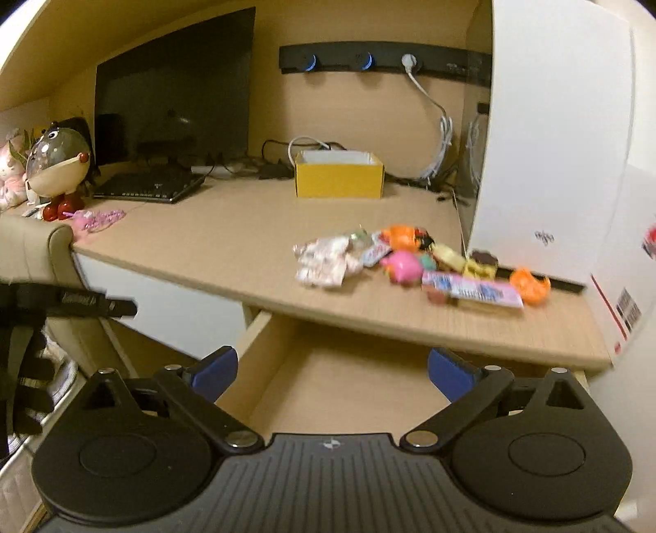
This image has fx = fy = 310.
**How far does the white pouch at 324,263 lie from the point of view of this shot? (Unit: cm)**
Somewhere near 35.5 centimeters.

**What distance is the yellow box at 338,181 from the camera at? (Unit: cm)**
Estimated at 63.7 centimeters.

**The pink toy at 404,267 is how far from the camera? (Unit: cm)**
Estimated at 34.8 centimeters.

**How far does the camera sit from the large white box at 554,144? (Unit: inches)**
It's roughly 10.3 inches from the lens.

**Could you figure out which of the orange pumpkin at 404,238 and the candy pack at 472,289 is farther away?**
The orange pumpkin is farther.

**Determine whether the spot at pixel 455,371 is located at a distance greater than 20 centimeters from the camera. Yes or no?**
No.

